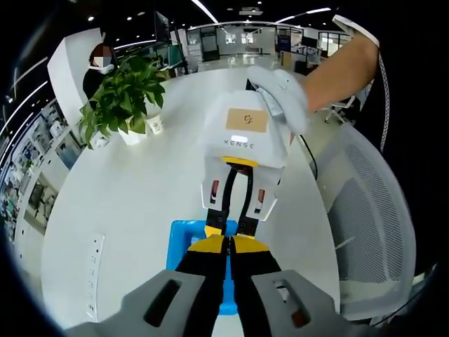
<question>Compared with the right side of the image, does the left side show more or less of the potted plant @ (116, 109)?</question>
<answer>more</answer>
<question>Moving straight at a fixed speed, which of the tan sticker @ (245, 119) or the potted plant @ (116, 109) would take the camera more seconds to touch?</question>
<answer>the potted plant</answer>
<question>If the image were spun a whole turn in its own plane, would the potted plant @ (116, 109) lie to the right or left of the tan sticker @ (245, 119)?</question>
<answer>left</answer>
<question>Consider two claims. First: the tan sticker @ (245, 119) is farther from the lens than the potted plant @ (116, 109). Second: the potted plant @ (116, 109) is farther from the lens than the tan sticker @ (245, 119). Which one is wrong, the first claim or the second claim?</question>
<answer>the first claim</answer>
